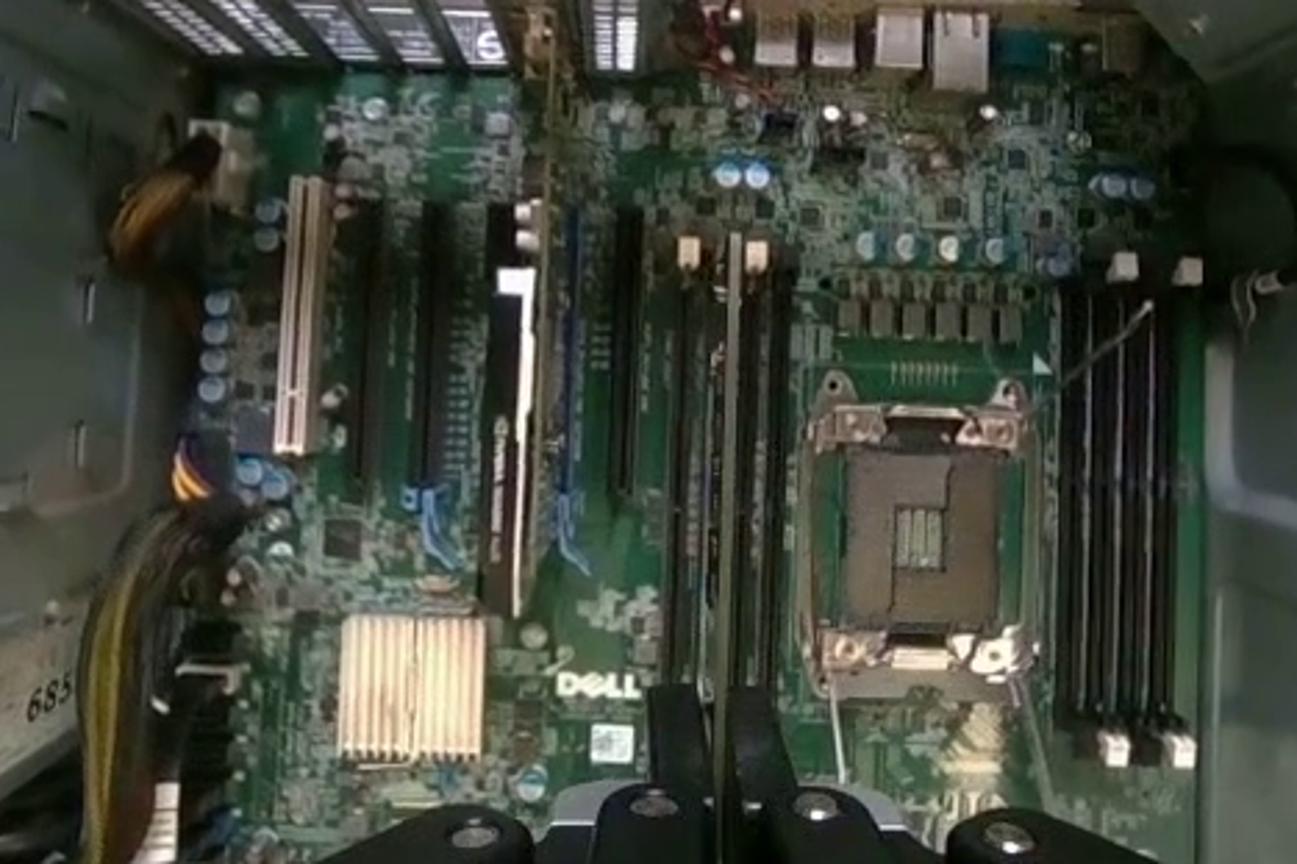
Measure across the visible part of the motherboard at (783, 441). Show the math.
Physical span ≈ 31.1 cm
Edge pixels: (224, 461), (1201, 427)
Apparent span = sqrt((1201 - 224)^2 + (461 - 427)^2) = 978 px
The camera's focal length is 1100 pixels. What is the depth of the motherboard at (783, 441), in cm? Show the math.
Distance from the camera = focal length * physical span / apparent span = 1100 * 31.1 / 978 = 35.0 cm
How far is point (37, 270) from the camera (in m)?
0.265
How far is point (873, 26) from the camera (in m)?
0.338
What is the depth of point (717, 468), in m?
0.345
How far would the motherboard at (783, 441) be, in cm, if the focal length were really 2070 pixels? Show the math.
Distance from the camera = focal length * physical span / apparent span = 2070 * 31.1 / 978 = 65.8 cm
